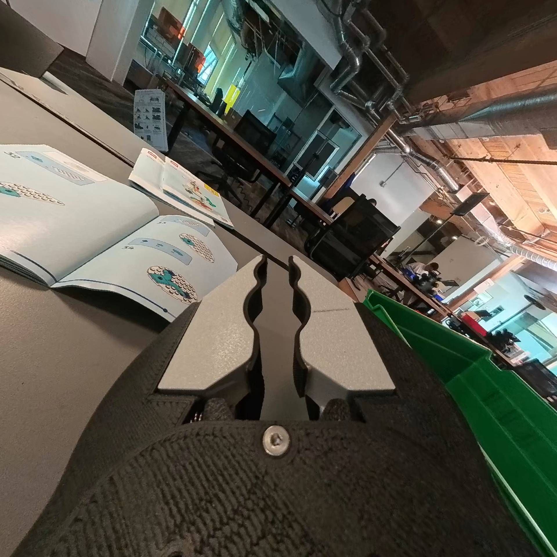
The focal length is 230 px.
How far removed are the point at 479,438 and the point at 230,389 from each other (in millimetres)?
367

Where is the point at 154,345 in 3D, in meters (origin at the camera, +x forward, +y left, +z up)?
(0.077, 0.041, -0.022)

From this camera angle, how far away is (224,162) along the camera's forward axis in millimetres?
2572

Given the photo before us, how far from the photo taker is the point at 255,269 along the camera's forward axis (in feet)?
0.39

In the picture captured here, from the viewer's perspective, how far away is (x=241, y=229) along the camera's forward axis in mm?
456

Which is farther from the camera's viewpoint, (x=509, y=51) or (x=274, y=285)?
(x=509, y=51)

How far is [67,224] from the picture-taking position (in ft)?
0.60

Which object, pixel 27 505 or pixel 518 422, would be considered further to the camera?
pixel 518 422

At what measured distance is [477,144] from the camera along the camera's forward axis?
4.37 metres

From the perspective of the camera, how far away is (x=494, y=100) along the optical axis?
2708 mm

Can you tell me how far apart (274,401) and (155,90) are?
99.14 inches

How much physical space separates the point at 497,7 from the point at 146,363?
4.64m

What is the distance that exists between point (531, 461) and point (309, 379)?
0.34 meters

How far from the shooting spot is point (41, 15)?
114.11 inches

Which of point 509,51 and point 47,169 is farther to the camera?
point 509,51

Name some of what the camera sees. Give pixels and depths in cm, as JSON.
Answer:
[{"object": "open instruction booklet", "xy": [90, 229], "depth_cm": 19.5}, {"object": "grey table", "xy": [60, 361], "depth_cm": 12.2}]

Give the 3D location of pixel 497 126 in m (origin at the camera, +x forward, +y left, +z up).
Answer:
(2.691, -2.524, 1.755)

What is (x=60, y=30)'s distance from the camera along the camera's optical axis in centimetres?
319.9
